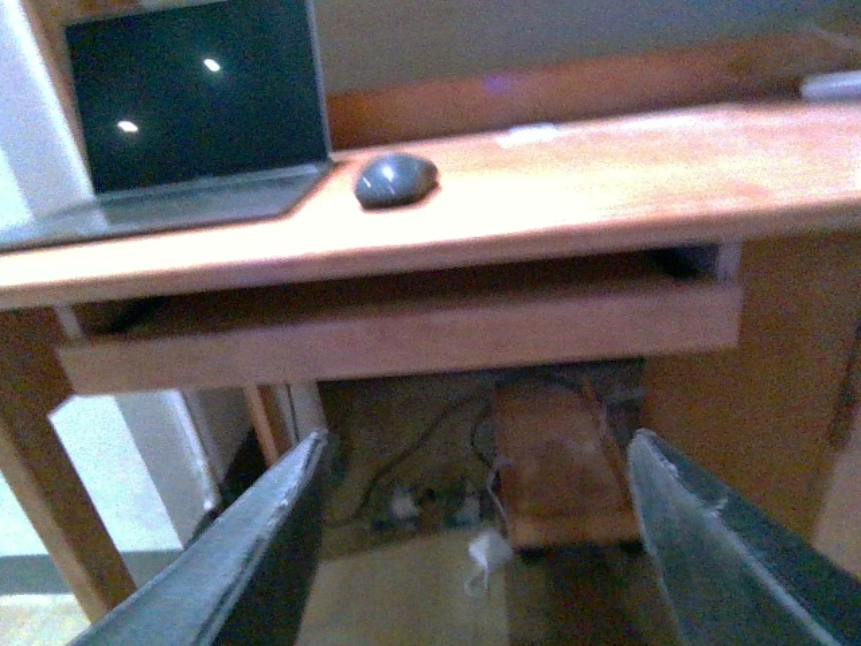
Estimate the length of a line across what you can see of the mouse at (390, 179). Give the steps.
Real span ≈ 7.3 cm
Endpoints: (356, 185), (437, 173)
Span in pixels = sqrt((437 - 356)^2 + (185 - 173)^2) = 82 px
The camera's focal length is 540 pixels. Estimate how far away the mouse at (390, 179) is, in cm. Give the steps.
Distance = focal length * real span / span in pixels = 540 * 7.3 / 82 = 48.1 cm
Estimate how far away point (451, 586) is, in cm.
103.3
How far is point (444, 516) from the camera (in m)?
1.185
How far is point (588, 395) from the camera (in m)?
1.318
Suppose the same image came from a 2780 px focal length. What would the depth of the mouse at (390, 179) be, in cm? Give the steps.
Distance = focal length * real span / span in pixels = 2780 * 7.3 / 82 = 247.5 cm
